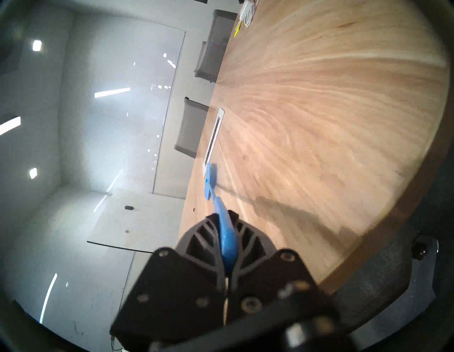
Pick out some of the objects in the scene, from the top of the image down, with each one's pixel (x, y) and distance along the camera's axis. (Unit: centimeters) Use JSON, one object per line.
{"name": "gray office chair", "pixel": [212, 52], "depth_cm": 103.2}
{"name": "whiteboard", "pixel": [118, 74], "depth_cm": 235.1}
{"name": "gray office chair", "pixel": [195, 113], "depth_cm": 125.2}
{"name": "whiteboard", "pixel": [129, 220], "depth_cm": 248.7}

